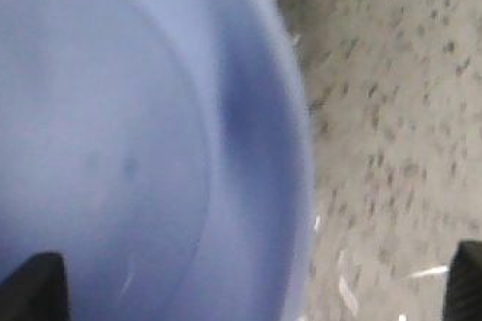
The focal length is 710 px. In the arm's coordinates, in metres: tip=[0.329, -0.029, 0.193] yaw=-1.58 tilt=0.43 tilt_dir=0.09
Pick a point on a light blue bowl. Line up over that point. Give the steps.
Light blue bowl: pixel (42, 56)
Where the gripper would land: (267, 299)
Error right in the picture ≈ -0.056 m
Error up in the picture ≈ 0.049 m
Picture right, in the arm's axes = (cos(yaw), sin(yaw)) = (cos(-1.58), sin(-1.58)) = (-0.009, -1.000)
Picture up, in the arm's axes = (-sin(yaw), cos(yaw)) = (1.000, -0.009)
Move = error right * picture right + error up * picture up = -0.056 * (-0.009, -1.000) + 0.049 * (1.000, -0.009) = (0.050, 0.056) m
Target = tip + move = (0.329, -0.029) + (0.050, 0.056) = (0.379, 0.027) m
Distance to move = sqrt(0.050^2 + 0.056^2) = 0.075 m
Lined up to begin with (within 0.02 m)? 0.075 >= 0.02, so no
